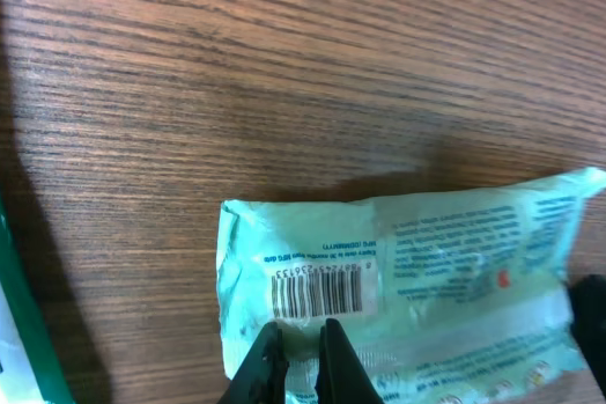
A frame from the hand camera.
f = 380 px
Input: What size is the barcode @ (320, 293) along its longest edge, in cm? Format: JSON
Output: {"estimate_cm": 2.3}
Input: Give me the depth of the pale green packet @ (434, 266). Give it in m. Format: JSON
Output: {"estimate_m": 0.101}
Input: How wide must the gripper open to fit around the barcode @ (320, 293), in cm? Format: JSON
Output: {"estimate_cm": 1.2}
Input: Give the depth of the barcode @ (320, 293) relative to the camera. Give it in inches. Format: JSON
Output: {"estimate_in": 3.7}
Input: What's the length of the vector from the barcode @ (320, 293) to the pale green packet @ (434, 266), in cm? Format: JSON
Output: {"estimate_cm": 3.2}
